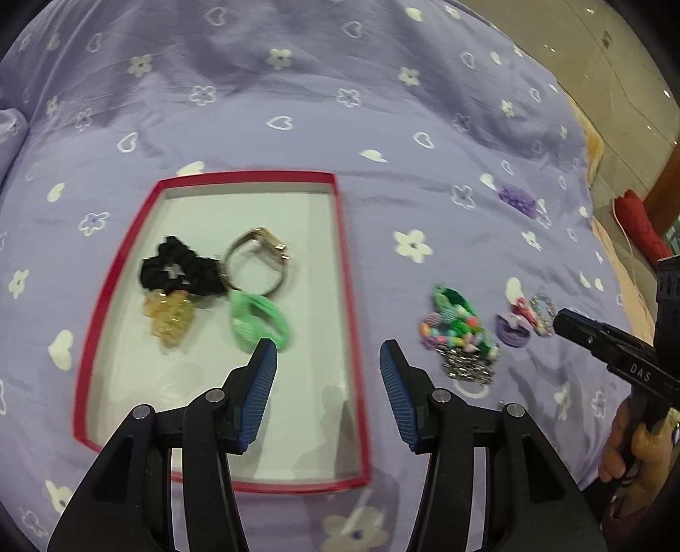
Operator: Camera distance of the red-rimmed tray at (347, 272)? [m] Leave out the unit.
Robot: 0.202
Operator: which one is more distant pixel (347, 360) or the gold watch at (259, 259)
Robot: gold watch at (259, 259)
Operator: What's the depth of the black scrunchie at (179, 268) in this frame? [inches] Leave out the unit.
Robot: 7.9
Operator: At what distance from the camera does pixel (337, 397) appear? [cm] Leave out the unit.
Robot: 17.0
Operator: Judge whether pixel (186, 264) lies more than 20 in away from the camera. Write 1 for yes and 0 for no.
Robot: 0
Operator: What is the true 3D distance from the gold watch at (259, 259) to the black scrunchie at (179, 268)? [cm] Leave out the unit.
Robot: 7.4
